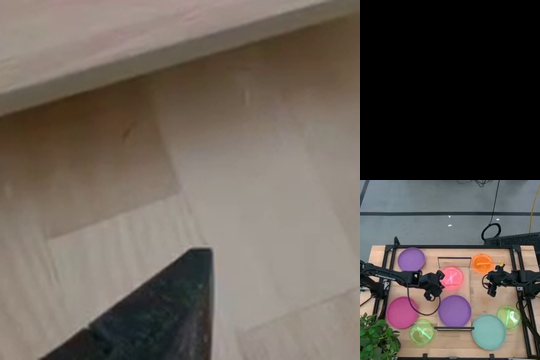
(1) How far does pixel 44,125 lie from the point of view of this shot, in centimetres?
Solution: 22.5
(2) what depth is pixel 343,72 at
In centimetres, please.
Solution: 22.9
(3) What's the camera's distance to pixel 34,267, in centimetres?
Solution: 20.8
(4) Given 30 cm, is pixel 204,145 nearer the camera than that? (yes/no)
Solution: yes
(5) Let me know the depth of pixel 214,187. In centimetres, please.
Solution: 21.5
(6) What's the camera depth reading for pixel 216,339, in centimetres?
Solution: 20.1
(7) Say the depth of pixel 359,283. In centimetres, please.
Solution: 20.5
